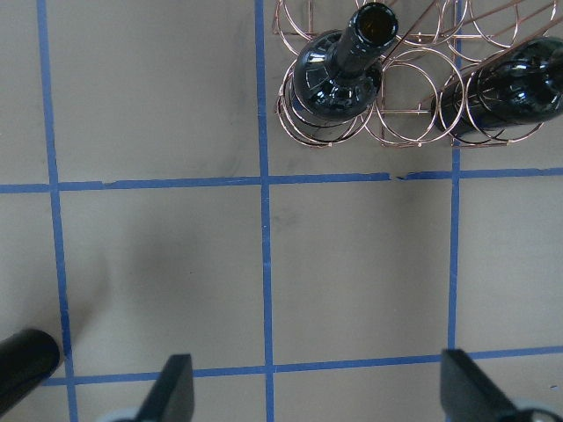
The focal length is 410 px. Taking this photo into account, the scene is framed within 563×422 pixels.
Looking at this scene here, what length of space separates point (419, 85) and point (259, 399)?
1.431 ft

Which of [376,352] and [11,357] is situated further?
[376,352]

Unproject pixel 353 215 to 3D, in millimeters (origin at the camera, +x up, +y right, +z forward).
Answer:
(-9, 81, 499)

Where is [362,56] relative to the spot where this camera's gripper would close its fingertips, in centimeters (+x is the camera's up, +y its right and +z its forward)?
(15.3, 3.6, 8.8)

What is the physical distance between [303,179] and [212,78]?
6.22 inches

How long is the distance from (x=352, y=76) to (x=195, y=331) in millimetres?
362

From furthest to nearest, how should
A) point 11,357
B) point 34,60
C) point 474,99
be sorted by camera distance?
point 34,60 > point 11,357 > point 474,99

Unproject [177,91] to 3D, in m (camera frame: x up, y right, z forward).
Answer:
(0.134, -0.126, 0.467)

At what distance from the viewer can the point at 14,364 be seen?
41.4cm

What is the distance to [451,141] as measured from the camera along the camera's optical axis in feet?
1.62

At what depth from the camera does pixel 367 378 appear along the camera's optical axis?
52.3cm

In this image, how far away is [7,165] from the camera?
0.46 m

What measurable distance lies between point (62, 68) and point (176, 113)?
13.4 centimetres

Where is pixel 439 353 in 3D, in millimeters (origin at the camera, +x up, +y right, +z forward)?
(-189, 198, 527)

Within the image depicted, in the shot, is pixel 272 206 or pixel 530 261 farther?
pixel 530 261

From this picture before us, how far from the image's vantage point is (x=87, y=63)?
0.46 meters

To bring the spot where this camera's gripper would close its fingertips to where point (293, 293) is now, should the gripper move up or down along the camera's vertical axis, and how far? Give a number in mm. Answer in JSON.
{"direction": "down", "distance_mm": 45}

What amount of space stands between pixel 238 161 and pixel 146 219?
0.423 feet

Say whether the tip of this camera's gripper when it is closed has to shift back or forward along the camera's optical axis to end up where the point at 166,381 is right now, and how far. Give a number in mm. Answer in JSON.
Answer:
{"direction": "back", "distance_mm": 37}

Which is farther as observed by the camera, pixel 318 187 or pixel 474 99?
pixel 318 187

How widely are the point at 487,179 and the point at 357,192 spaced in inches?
6.50

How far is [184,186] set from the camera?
18.90 inches

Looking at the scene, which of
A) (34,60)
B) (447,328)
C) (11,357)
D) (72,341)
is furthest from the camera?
(447,328)

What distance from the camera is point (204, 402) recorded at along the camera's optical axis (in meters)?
0.51

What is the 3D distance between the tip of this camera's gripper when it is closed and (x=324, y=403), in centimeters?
41.2

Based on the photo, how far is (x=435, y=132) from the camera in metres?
0.49

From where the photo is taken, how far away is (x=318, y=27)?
47.1 cm
